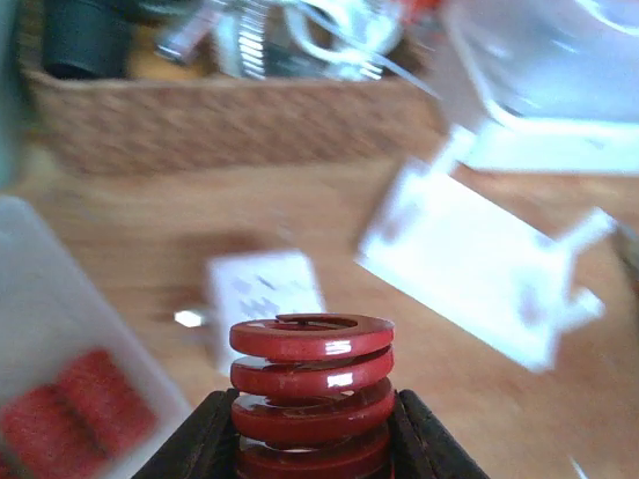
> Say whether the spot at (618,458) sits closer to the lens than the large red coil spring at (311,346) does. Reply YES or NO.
NO.
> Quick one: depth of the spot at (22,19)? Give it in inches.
10.3 inches.
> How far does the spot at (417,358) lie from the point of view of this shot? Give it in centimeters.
31.6 centimeters.
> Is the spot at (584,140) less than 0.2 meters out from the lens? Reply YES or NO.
NO.
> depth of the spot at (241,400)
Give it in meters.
0.071 meters.
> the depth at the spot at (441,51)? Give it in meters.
0.444 meters.
